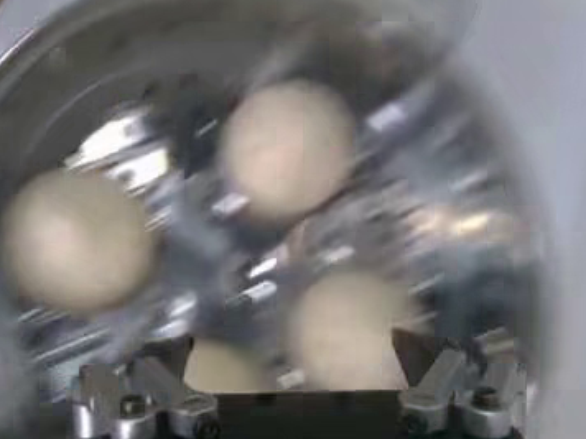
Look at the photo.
[request] Where along the depth axis is the buns seen at (288, 148), counting from the camera in millimetres? Format: JSON
[reply] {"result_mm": 290}
[request] From this vantage point, how far off is pixel (5, 413) in millimetres? Format: JSON
[reply] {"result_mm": 254}
[request] What's the camera's distance to pixel (43, 186) in millimetres? Format: JSON
[reply] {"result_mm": 262}
[request] What's the range from the camera to pixel (562, 351) in millimetres? Format: JSON
[reply] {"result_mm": 527}
